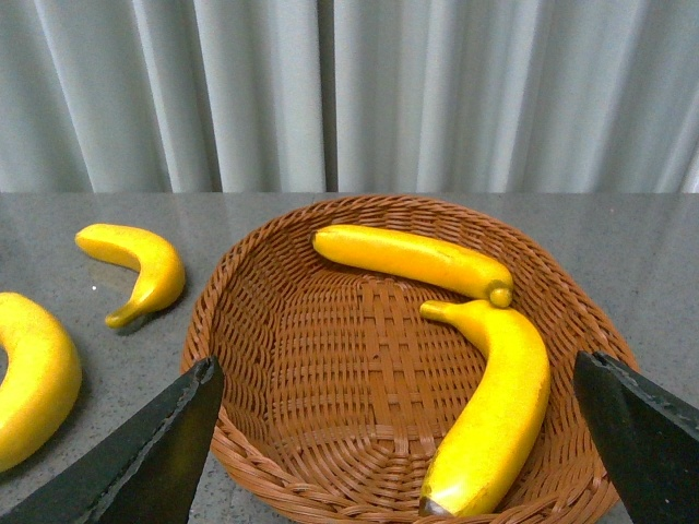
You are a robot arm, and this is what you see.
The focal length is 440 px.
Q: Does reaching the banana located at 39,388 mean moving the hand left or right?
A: left
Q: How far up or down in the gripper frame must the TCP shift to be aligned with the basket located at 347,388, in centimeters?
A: down: 14.7 cm
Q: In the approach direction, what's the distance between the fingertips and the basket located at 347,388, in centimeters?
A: approximately 13.7 cm
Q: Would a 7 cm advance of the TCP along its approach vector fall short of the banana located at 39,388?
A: yes
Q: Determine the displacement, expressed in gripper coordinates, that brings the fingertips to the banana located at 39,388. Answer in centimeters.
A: left: 19.7 cm, then down: 12.5 cm, then forward: 11.4 cm
